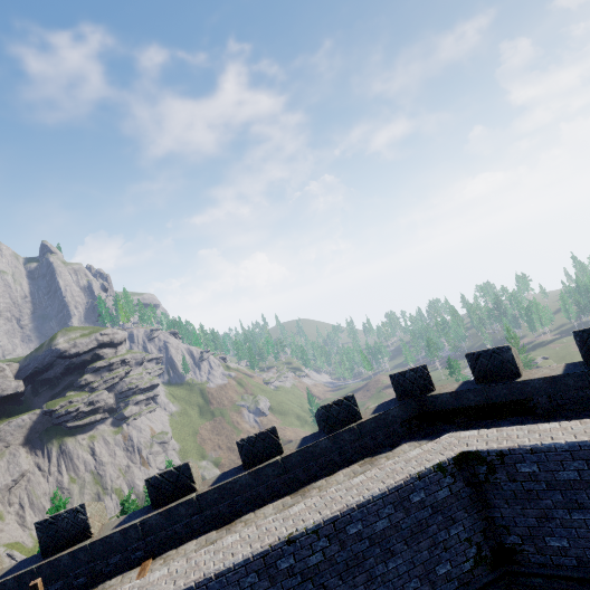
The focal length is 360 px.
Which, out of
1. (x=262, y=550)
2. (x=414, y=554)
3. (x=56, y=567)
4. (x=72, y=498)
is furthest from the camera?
(x=72, y=498)

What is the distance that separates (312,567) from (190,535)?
16.4ft

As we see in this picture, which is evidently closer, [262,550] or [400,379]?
[262,550]

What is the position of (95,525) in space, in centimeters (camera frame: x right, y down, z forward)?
(-580, 668, 1074)

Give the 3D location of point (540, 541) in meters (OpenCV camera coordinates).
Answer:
(5.06, 5.07, 7.73)

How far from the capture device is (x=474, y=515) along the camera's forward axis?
815cm

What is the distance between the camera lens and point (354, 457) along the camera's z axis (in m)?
12.0

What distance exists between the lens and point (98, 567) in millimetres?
10198

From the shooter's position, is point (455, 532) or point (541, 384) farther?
point (541, 384)

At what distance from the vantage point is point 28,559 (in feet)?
34.5

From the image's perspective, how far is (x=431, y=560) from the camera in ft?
25.8

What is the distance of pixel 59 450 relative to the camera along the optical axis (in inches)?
3006

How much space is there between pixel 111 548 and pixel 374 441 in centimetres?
828

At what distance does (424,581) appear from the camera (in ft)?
25.6

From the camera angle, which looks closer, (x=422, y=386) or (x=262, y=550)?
(x=262, y=550)

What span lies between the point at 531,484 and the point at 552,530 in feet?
3.05

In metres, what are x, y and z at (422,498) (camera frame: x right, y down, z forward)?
(2.75, 4.38, 7.99)

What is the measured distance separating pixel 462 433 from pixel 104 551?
10.2 metres

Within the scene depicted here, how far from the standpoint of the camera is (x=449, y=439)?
8.96 m

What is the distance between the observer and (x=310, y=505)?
8213 millimetres

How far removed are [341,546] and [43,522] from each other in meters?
8.51

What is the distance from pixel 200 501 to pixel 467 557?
7117 millimetres

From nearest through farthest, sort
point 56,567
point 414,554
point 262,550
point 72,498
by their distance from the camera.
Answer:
point 262,550
point 414,554
point 56,567
point 72,498
